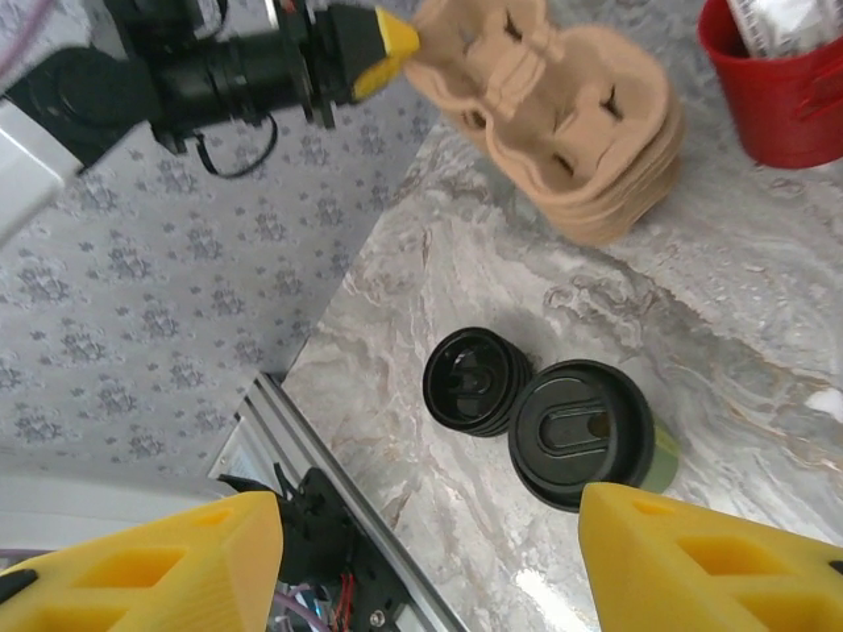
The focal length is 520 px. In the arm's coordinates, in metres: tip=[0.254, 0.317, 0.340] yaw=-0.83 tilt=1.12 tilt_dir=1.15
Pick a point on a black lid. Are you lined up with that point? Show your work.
Black lid: pixel (581, 431)
Spot straight below the gripper: (768, 575)
Offset right in the image: about -0.051 m
Offset up in the image: about 0.072 m
Image right, in the arm's axes = (cos(yaw), sin(yaw)) = (cos(-0.83), sin(-0.83)) = (0.675, -0.738)
Image up, in the arm's axes = (-sin(yaw), cos(yaw)) = (0.738, 0.675)
Move = offset right * image right + offset up * image up = -0.051 * (0.675, -0.738) + 0.072 * (0.738, 0.675) = (0.019, 0.086) m
Target = tip + move = (0.254, 0.317) + (0.019, 0.086) = (0.273, 0.403) m
Distance to move = sqrt(0.019^2 + 0.086^2) = 0.088 m
Lined up (within 0.02 m)? 0.088 >= 0.02, so no
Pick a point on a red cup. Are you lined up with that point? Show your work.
Red cup: pixel (785, 102)
Spot straight below the gripper: (768, 575)
Offset right in the image: about 0.103 m
Offset up in the image: about 0.254 m
Image right, in the arm's axes = (cos(yaw), sin(yaw)) = (cos(-0.83), sin(-0.83)) = (0.675, -0.738)
Image up, in the arm's axes = (-sin(yaw), cos(yaw)) = (0.738, 0.675)
Move = offset right * image right + offset up * image up = 0.103 * (0.675, -0.738) + 0.254 * (0.738, 0.675) = (0.257, 0.095) m
Target = tip + move = (0.254, 0.317) + (0.257, 0.095) = (0.511, 0.412) m
Distance to move = sqrt(0.257^2 + 0.095^2) = 0.274 m
Lined up (within 0.02 m)? 0.274 >= 0.02, so no
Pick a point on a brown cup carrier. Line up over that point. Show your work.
Brown cup carrier: pixel (574, 111)
Spot straight below the gripper: (768, 575)
Offset right in the image: about -0.007 m
Offset up in the image: about 0.291 m
Image right, in the arm's axes = (cos(yaw), sin(yaw)) = (cos(-0.83), sin(-0.83)) = (0.675, -0.738)
Image up, in the arm's axes = (-sin(yaw), cos(yaw)) = (0.738, 0.675)
Move = offset right * image right + offset up * image up = -0.007 * (0.675, -0.738) + 0.291 * (0.738, 0.675) = (0.210, 0.202) m
Target = tip + move = (0.254, 0.317) + (0.210, 0.202) = (0.464, 0.519) m
Distance to move = sqrt(0.210^2 + 0.202^2) = 0.291 m
Lined up to begin with (within 0.02 m)? 0.291 >= 0.02, so no
